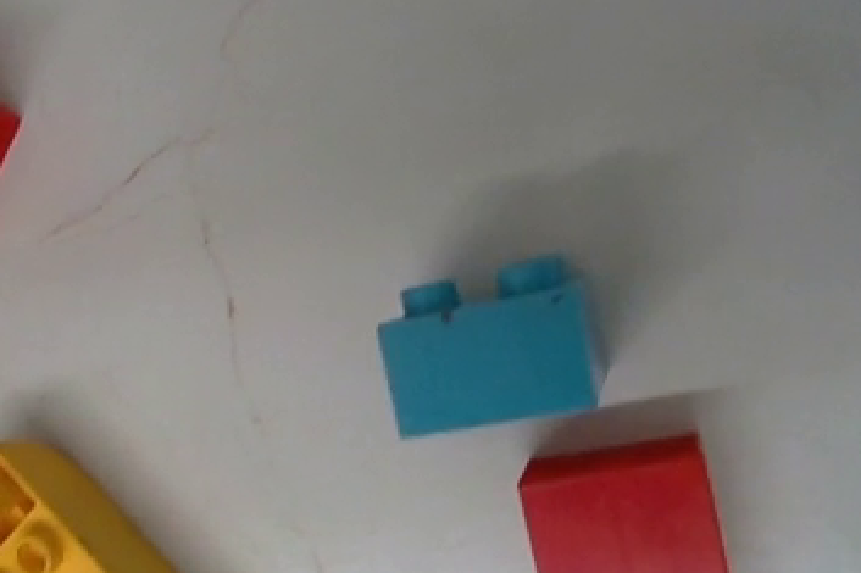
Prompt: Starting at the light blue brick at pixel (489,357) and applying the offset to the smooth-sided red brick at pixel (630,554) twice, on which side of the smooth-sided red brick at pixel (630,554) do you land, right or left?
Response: Right.

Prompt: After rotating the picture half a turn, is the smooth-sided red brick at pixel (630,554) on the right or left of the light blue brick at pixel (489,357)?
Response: Left.

